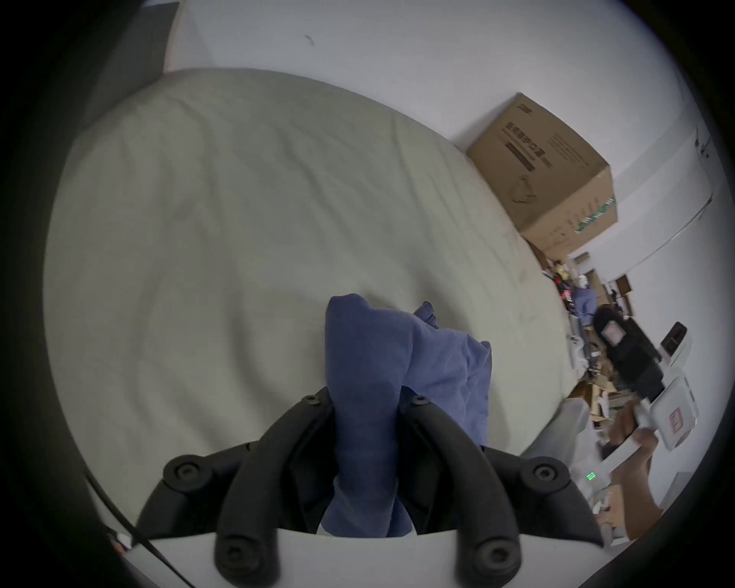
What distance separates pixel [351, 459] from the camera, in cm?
Somewhere near 7.8 centimeters.
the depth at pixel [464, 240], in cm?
39.8 centimeters.
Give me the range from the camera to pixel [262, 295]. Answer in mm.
Maybe 180 millimeters.
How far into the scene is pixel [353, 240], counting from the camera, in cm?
25.5 centimeters or so.
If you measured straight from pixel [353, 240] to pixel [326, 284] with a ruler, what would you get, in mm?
Looks like 72 millimeters.
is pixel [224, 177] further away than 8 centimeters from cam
Yes.
